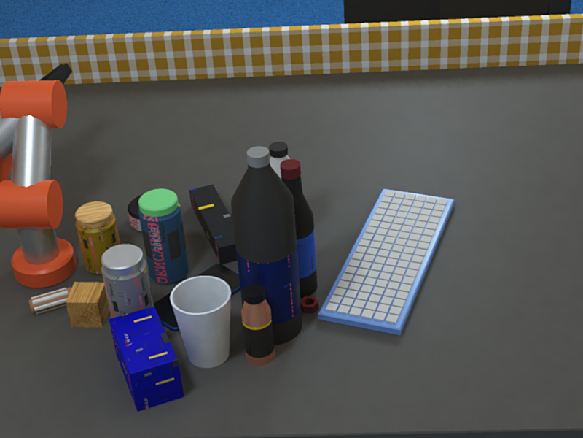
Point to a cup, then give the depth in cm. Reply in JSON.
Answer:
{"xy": [207, 326], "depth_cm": 142.7}

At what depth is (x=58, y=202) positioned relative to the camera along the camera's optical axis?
163.7cm

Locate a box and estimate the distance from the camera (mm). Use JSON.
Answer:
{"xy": [146, 358], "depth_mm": 1400}

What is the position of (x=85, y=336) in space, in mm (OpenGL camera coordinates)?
(-316, -181, -1557)

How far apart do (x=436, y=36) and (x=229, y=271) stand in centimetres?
81.2

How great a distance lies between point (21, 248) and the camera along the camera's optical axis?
169.7cm

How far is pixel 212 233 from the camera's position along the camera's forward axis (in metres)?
1.699

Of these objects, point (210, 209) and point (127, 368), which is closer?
point (127, 368)

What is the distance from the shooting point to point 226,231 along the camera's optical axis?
1.702 meters

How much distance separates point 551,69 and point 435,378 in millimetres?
987

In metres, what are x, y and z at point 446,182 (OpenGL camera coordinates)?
(0.282, 0.066, -1.847)

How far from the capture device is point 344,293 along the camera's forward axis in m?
1.580

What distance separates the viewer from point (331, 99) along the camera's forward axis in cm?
212.9

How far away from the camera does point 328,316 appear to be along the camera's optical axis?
154.5cm

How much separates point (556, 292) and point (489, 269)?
0.375 ft

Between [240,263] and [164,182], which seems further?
[164,182]

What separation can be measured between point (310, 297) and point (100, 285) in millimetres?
328

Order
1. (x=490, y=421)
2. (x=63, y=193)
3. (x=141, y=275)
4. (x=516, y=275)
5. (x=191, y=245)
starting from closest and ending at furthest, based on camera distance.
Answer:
1. (x=490, y=421)
2. (x=141, y=275)
3. (x=516, y=275)
4. (x=191, y=245)
5. (x=63, y=193)

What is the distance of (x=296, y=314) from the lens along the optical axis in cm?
150.7
